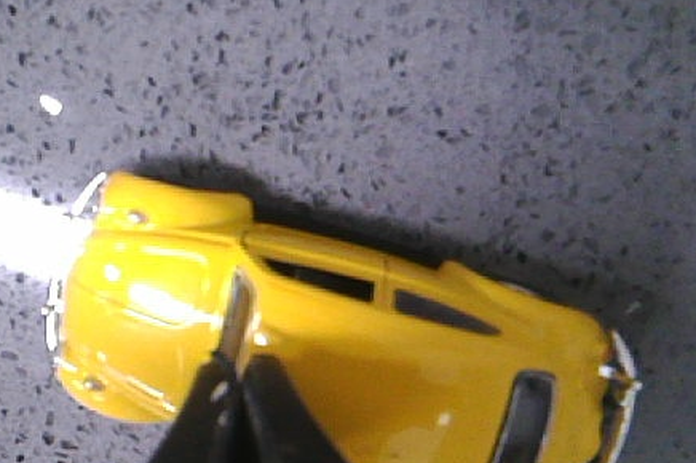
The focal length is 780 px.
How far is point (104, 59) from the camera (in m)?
0.168
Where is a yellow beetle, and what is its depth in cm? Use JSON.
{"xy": [476, 398], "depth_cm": 13.0}
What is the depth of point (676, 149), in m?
0.154
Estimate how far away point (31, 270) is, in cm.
17.5
